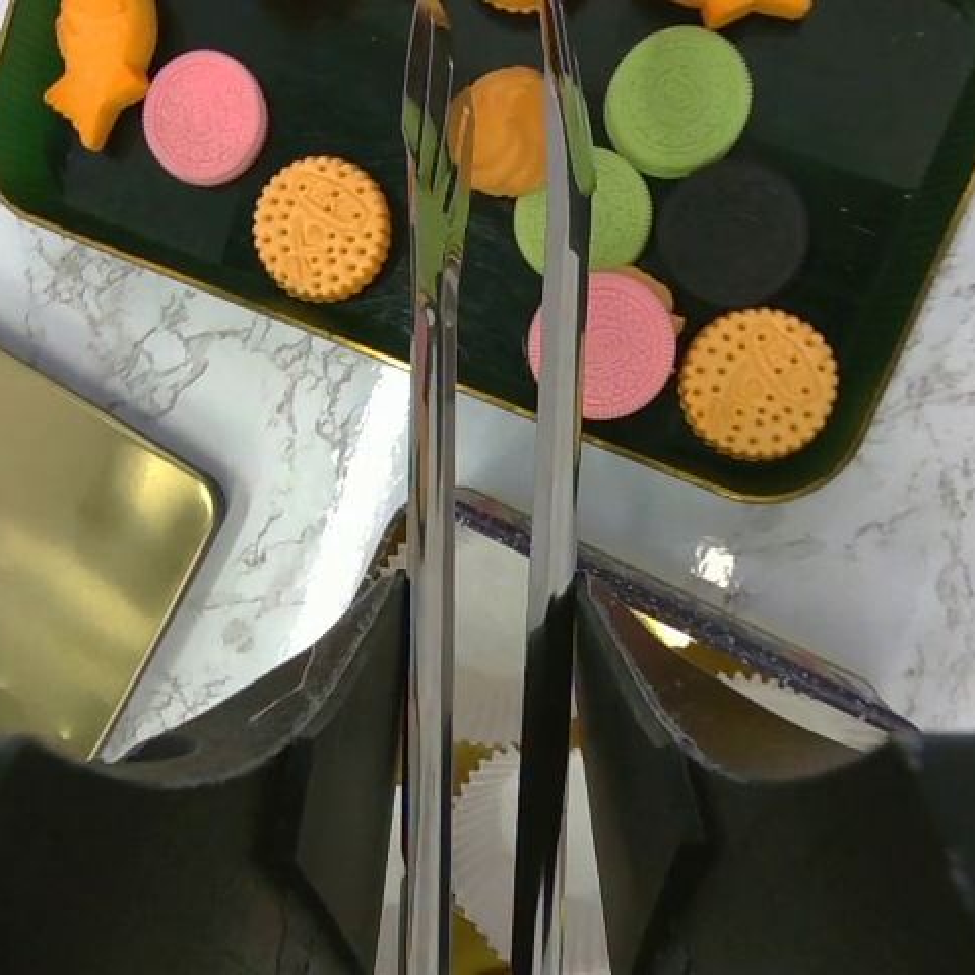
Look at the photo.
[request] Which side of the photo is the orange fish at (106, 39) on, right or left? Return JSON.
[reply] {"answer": "left"}
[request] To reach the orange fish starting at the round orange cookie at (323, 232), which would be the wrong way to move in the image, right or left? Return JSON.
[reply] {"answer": "right"}
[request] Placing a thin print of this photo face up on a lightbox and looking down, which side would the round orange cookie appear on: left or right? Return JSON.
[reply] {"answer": "left"}
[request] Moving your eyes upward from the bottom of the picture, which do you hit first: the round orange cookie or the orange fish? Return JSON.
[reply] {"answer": "the round orange cookie"}
